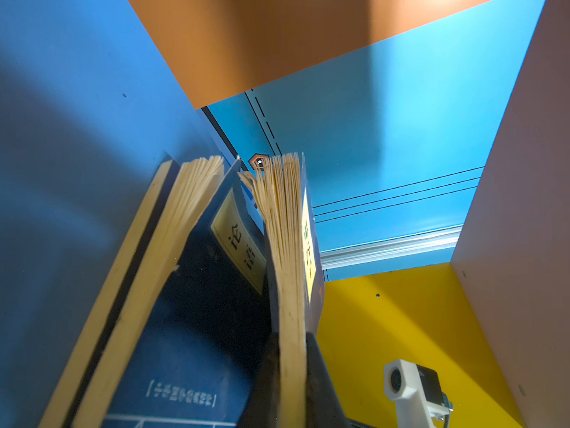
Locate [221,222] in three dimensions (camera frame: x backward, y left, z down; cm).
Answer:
(-14.2, 3.7, 0.4)

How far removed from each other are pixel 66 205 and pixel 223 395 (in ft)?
0.380

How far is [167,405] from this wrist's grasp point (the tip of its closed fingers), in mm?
55

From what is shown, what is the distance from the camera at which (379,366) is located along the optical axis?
0.339 metres

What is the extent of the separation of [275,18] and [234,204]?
249 millimetres

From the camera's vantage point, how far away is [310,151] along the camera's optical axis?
45.6cm

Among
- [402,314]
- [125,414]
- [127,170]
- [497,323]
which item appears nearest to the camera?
[125,414]

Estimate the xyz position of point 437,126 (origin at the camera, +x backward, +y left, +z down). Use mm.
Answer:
(-419, -274, -147)

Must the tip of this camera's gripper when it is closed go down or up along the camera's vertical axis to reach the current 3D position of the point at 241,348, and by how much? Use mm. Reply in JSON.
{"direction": "down", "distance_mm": 31}

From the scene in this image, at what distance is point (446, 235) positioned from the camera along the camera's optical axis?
2.354 feet

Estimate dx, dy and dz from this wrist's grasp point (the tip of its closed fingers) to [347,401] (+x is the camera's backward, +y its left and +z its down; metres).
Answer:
(-0.235, -0.084, 0.191)

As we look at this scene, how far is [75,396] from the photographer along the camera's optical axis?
81mm

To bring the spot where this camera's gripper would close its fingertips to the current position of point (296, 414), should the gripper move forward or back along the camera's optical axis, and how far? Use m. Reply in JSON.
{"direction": "back", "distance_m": 0.032}

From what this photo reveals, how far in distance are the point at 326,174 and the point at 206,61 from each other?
293 millimetres

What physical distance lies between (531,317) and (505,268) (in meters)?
0.045

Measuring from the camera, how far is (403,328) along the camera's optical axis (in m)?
0.354

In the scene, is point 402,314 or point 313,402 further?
point 402,314

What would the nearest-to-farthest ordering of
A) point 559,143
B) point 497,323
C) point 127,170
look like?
point 127,170, point 559,143, point 497,323

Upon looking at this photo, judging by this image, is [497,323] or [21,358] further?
[497,323]

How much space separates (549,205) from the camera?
17.6cm

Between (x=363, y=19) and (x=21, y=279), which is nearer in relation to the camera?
(x=21, y=279)

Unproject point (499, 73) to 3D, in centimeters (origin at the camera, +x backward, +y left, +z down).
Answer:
(-34.4, -32.0, -19.6)

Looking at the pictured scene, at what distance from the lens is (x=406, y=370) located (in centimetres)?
24.2

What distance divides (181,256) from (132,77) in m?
0.109

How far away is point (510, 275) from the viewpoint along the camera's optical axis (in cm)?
23.9

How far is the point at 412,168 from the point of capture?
50.2cm

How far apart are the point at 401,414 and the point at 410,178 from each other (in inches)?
16.73
